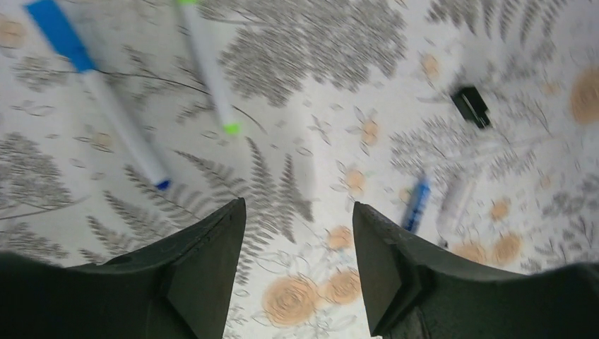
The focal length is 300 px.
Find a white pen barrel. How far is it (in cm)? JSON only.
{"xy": [121, 120], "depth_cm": 17.0}
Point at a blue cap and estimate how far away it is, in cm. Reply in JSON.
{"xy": [75, 53], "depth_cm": 15.2}
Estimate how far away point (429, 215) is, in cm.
23.1
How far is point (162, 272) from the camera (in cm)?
6.8
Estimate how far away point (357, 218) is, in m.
0.14
